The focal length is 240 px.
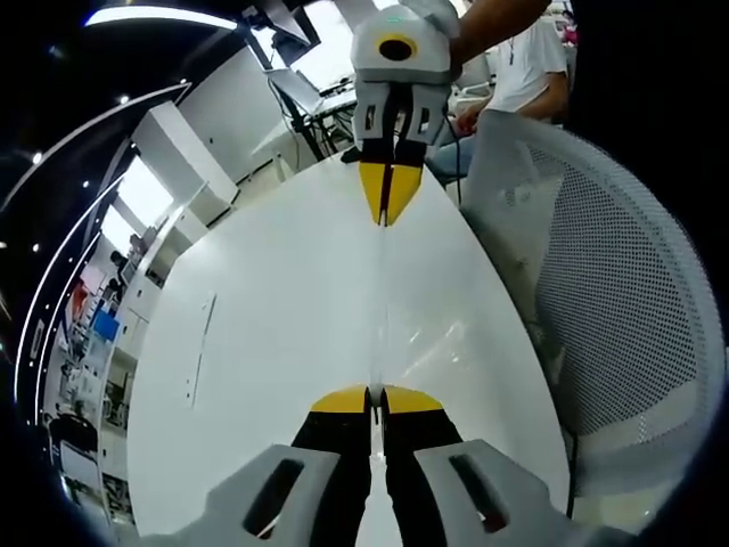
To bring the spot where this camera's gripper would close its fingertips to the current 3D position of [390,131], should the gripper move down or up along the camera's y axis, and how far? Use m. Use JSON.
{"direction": "up", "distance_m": 0.169}

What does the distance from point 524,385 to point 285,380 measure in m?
0.300

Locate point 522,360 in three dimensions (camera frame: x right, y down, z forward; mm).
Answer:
(155, 89, 203)

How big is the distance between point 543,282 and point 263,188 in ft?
12.705

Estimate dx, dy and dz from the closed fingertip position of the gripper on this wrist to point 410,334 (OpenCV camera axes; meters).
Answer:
(0.048, 0.020, 0.152)

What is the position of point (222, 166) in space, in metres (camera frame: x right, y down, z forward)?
(-3.073, -2.217, 3.922)

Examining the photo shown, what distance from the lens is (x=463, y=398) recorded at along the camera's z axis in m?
0.208

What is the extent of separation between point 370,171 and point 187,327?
646mm

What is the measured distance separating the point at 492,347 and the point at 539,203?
0.566 ft

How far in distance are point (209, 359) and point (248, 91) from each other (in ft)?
15.543

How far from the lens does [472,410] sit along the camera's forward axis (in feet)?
0.644

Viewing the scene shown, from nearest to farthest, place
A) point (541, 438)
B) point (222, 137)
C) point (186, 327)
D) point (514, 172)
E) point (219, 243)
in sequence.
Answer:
point (541, 438)
point (514, 172)
point (186, 327)
point (219, 243)
point (222, 137)

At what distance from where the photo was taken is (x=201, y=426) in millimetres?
300

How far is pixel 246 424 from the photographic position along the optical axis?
276 millimetres

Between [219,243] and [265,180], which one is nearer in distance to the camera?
[219,243]

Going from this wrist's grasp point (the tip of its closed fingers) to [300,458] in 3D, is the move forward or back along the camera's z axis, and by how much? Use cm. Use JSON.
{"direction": "back", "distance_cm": 7.3}

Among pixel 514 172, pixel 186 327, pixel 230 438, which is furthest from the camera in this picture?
pixel 186 327

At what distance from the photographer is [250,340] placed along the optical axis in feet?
1.243

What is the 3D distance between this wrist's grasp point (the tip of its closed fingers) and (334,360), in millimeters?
185

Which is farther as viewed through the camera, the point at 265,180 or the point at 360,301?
the point at 265,180

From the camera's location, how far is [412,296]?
306 mm

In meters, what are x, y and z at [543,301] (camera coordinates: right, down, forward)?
(0.201, 0.031, 0.229)

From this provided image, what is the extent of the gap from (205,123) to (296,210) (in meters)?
4.826

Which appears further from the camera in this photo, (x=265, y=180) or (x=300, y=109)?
(x=265, y=180)

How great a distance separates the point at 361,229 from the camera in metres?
0.433

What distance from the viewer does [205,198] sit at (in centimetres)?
322.2

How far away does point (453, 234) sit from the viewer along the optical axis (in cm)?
34.0
